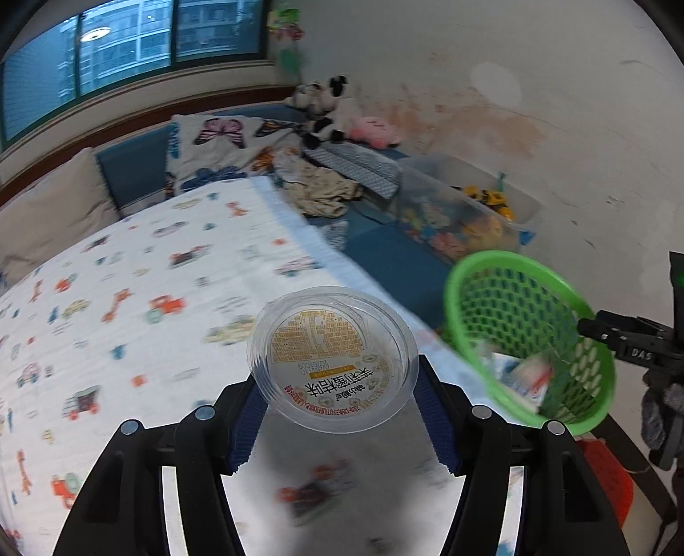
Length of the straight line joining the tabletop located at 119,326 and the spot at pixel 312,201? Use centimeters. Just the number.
84.4
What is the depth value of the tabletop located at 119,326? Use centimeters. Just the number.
21.2
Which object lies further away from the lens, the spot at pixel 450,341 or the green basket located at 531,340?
green basket located at 531,340
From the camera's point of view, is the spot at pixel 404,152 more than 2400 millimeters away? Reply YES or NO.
NO
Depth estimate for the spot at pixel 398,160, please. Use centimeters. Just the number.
78.9
